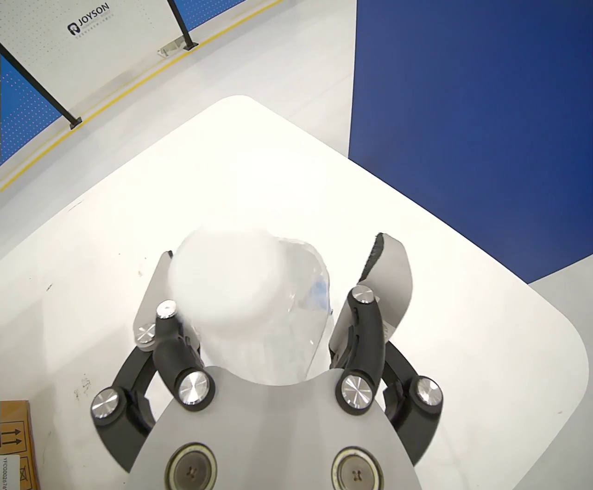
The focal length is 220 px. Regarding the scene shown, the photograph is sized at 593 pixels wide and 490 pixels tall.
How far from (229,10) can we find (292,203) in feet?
10.26

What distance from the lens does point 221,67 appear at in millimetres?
1884

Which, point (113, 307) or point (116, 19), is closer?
point (113, 307)

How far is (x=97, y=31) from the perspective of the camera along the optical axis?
174.4 centimetres

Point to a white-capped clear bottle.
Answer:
(278, 325)

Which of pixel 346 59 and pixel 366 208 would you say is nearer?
pixel 366 208

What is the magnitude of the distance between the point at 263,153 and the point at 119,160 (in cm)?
176.3

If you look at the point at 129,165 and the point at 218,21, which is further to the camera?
the point at 218,21

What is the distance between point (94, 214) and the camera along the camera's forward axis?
348mm

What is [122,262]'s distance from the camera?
0.964 ft

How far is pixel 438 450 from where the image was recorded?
0.492ft

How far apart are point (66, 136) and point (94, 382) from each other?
108.31 inches

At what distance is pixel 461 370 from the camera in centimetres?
16.9

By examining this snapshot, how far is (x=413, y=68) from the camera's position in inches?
16.32

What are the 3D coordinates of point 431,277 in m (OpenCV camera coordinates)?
(0.141, 0.037, 0.206)

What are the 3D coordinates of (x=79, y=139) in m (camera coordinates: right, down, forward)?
(-1.788, -0.875, 1.877)

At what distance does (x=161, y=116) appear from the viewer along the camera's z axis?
1728mm

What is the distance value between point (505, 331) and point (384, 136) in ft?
1.83

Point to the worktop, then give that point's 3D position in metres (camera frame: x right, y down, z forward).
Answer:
(417, 260), at (0.133, 0.022, 0.216)
